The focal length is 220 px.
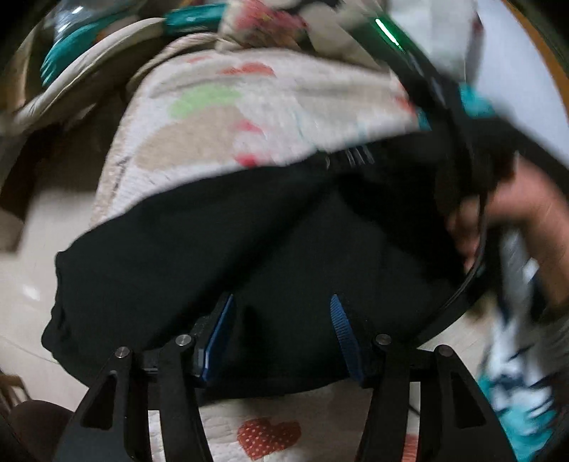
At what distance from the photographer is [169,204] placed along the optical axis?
168 millimetres

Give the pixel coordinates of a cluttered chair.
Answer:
[92, 64]

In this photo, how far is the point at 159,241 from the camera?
0.157m

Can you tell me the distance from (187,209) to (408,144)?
165 millimetres

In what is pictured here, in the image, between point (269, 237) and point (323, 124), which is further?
point (323, 124)

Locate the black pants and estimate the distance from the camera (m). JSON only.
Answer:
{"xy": [221, 249], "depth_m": 0.158}

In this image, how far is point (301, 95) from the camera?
0.933 feet

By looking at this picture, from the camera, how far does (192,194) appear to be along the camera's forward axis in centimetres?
17.2

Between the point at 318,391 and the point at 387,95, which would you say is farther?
the point at 387,95

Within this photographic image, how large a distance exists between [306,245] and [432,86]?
0.147 m

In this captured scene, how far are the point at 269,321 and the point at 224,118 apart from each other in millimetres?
237

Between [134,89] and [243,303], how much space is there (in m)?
0.524

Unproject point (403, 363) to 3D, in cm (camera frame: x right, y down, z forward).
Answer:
(4.2, 4.3, 5.9)

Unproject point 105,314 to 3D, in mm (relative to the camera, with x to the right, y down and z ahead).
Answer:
(-148, 62, 128)

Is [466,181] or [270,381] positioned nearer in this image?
[466,181]

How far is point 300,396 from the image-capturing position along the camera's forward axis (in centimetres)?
13.4

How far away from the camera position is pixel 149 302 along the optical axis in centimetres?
13.8

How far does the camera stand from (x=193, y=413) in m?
0.042

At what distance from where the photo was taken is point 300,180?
0.181 metres
